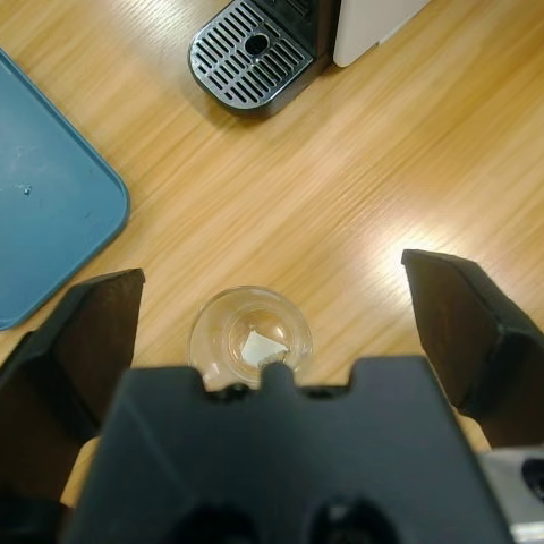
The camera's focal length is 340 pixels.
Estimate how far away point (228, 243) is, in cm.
27.3
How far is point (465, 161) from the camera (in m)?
0.268
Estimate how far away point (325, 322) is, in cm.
26.4
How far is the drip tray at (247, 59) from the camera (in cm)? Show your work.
Actual size ≈ 8.0 cm
Edge pixels: (208, 23), (279, 94)
Size in the image = √((279 − 208)² + (94 − 23)²) = 100 px
Distance from the camera = focal length × actual size / size in the image = 340 × 8.0 / 100 = 27.2 cm
